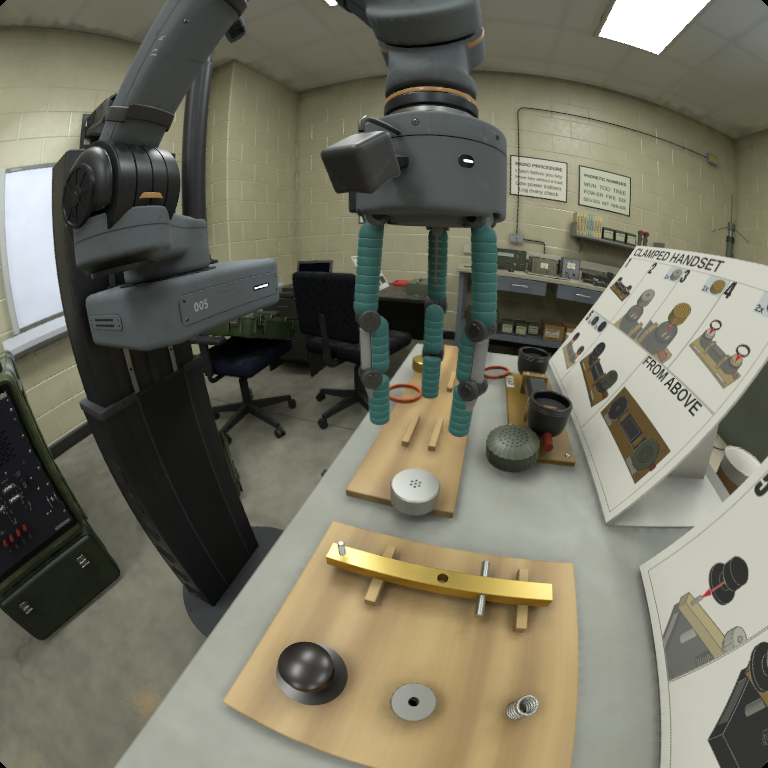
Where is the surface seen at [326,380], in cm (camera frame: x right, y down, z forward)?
(-45.6, -2.8, 254.7)

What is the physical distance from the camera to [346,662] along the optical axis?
0.142m

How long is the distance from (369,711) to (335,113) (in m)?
4.222

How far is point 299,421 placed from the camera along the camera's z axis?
1.995 m

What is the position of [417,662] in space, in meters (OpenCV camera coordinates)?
(0.020, 0.165, 0.142)

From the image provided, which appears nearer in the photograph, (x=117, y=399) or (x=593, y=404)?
(x=593, y=404)

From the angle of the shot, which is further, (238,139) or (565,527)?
(238,139)

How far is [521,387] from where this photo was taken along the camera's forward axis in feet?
1.493

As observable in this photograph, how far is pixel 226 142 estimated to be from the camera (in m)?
2.116

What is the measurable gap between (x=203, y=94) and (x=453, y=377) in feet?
2.424

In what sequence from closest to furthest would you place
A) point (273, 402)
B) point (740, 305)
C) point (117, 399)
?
point (740, 305), point (117, 399), point (273, 402)

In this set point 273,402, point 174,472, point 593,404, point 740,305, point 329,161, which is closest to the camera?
point 329,161

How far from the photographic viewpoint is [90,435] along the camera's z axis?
5.503ft

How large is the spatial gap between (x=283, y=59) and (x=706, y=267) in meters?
3.704

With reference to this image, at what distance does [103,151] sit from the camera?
0.148m

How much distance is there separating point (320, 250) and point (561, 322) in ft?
9.079

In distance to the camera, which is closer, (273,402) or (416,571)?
(416,571)

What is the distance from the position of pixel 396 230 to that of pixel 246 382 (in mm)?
2324

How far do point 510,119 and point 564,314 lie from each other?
2137mm

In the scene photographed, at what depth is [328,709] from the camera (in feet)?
0.368

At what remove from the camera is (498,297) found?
10.430ft

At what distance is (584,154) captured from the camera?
2.232 m

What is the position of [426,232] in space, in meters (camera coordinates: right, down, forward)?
(0.444, -1.581, 3.120)
